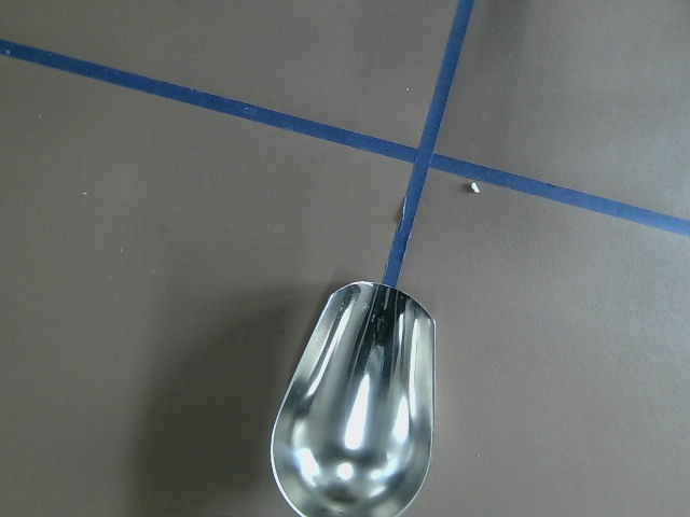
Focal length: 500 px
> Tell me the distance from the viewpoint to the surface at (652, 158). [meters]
0.340 m
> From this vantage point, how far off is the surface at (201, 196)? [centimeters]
33.8 cm
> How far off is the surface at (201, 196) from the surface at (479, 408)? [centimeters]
23.9 cm
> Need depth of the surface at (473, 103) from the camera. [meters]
0.338 m
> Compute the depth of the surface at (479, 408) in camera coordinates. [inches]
13.5 in
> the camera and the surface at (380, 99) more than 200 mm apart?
yes
